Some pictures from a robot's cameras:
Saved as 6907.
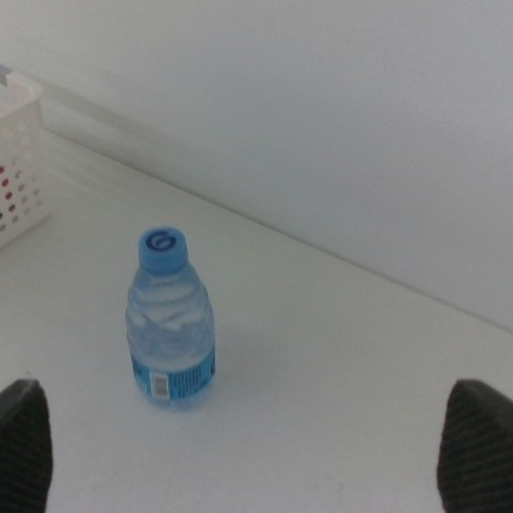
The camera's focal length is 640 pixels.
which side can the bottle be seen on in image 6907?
left
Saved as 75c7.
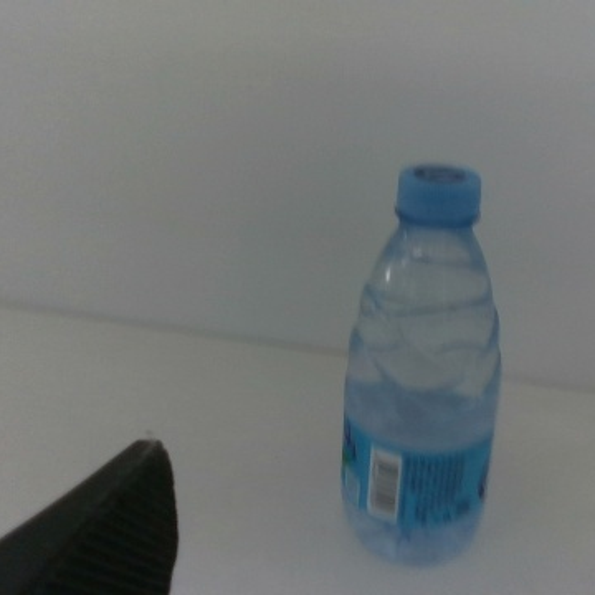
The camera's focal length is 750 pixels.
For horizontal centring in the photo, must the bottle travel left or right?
left
